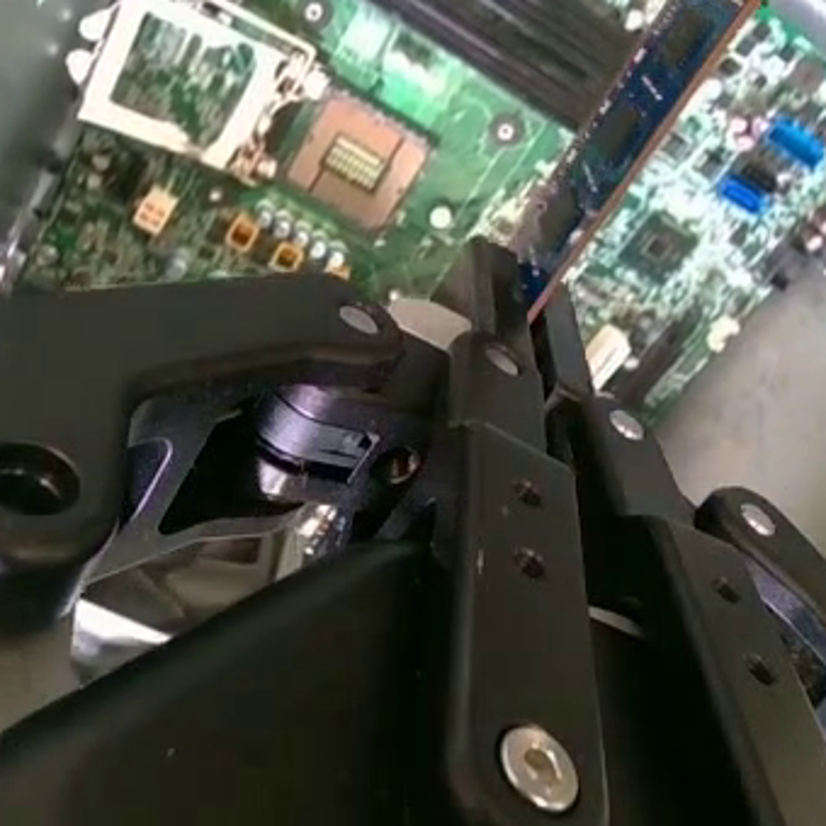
To grasp the processor chip at (358, 163), the gripper must open about 4 cm.
The depth at the processor chip at (358, 163) is 34 cm.
